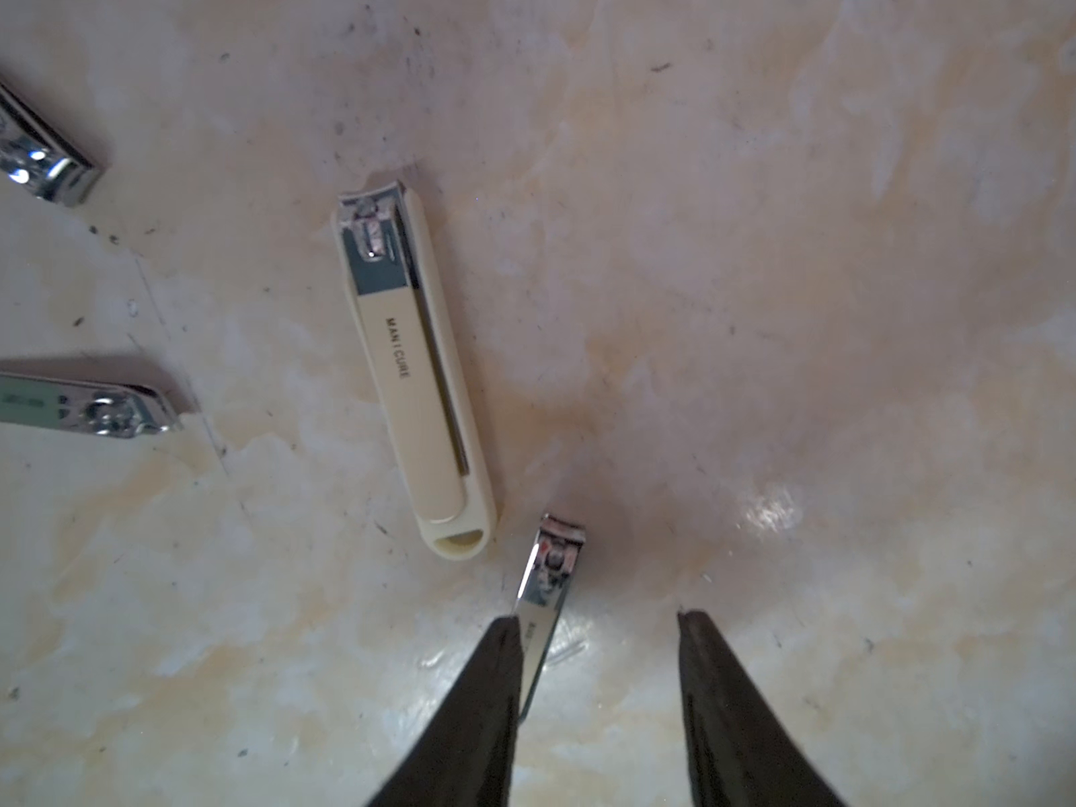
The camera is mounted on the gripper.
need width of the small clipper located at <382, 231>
It's about 0.9 inches across.
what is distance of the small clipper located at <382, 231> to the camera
The small clipper located at <382, 231> sits about 4.3 inches away.
